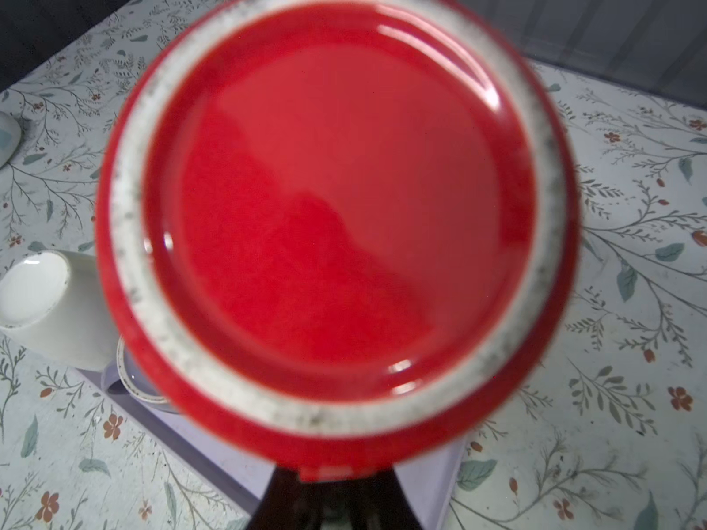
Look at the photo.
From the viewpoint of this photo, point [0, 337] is 27.8 cm away.
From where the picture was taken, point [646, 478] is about 22.7 cm away.
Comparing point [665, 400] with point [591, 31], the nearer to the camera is point [665, 400].
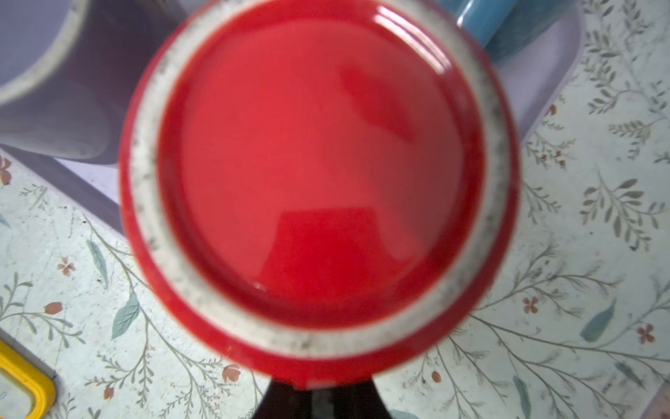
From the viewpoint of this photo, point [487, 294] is 15.9 cm away.
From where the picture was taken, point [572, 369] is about 16.3 cm away.
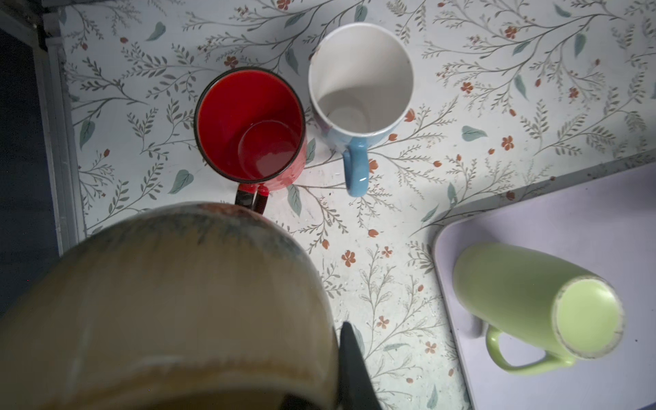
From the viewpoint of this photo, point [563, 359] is 17.5 cm away.
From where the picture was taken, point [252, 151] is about 26.1 cm away.
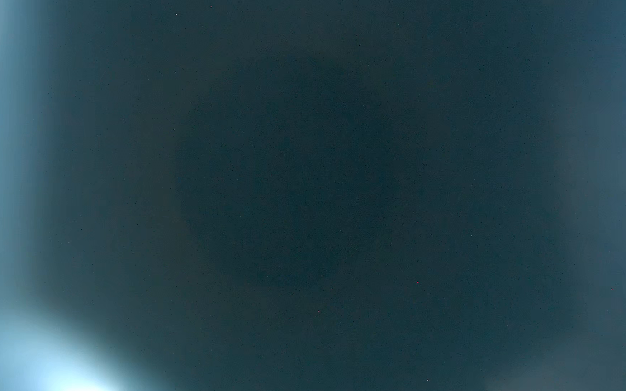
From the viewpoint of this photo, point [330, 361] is 3.6 cm away.
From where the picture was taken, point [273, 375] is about 4.9 cm away.
